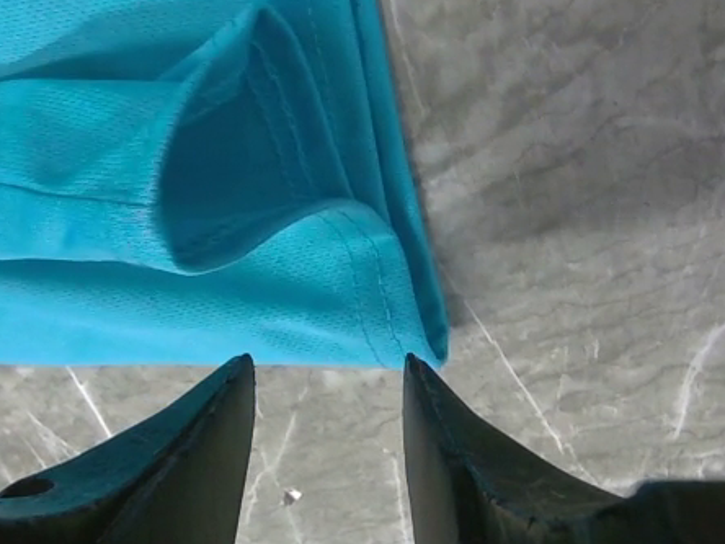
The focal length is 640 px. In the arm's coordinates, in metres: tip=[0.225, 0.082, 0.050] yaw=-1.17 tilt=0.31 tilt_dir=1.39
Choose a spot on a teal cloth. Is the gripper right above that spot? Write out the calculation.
Teal cloth: pixel (110, 136)
Where the gripper would land: (356, 299)
Error right in the image ≈ -0.047 m
Error up in the image ≈ 0.051 m
Image right, in the arm's axes = (cos(yaw), sin(yaw)) = (cos(-1.17), sin(-1.17)) = (0.390, -0.921)
Image up, in the arm's axes = (-sin(yaw), cos(yaw)) = (0.921, 0.390)
Move = error right × image right + error up × image up = -0.047 × (0.390, -0.921) + 0.051 × (0.921, 0.390) = (0.029, 0.063) m
New position = tip + move = (0.225, 0.082) + (0.029, 0.063) = (0.254, 0.145) m
Distance to move = √(0.029² + 0.063²) = 0.069 m
Lined up (within 0.02 m)? 0.069 ≥ 0.02, so no
